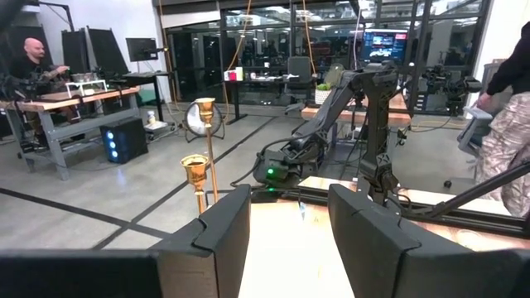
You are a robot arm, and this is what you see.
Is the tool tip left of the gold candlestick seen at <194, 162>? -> No.
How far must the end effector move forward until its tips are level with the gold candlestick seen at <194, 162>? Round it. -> 20 centimeters.
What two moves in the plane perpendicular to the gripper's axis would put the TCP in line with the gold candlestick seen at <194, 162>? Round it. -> Left by 10 centimeters, then down by 7 centimeters.
